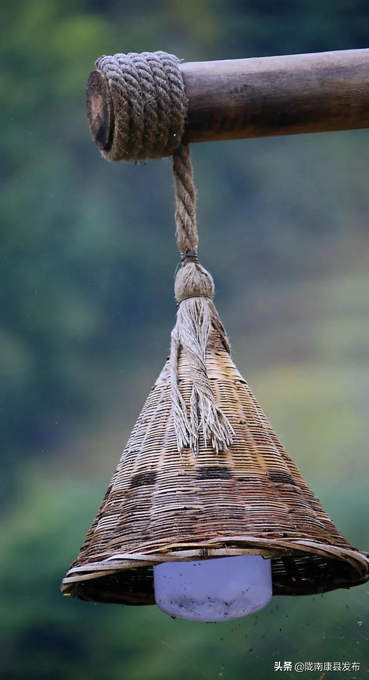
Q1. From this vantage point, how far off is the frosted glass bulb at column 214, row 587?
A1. 4.1 feet

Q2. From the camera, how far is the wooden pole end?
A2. 4.4 feet

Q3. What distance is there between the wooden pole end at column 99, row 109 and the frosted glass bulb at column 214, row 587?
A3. 1.6 feet

